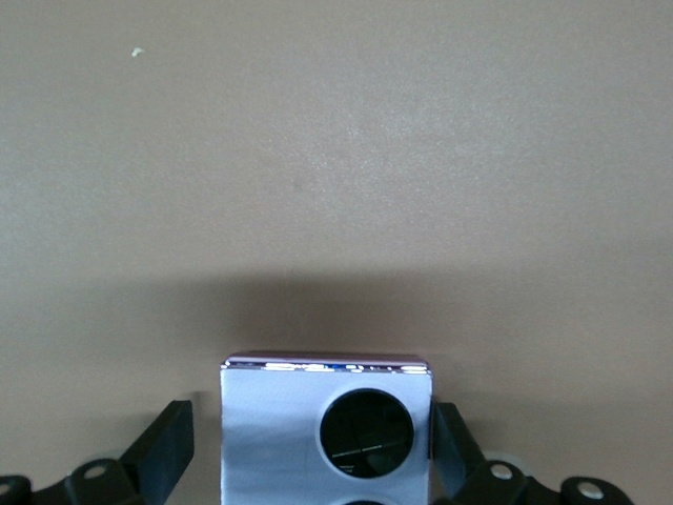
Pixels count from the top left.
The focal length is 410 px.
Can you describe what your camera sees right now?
I see a plain, greyish-beige surface filling most of the view, with a small white speck near the upper left. At the bottom edge there is a pale lavender, phone-like device with a round black lens or window, between my two black gripper fingers. A soft shadow falls on the surface just above it.
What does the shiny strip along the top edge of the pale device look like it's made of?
Polished metal or glossy plastic
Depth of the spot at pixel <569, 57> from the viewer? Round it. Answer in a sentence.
I'd estimate 14 centimeters.
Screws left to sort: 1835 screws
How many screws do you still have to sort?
1835 screws
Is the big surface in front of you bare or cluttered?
It is almost entirely bare, with just a tiny speck on it.
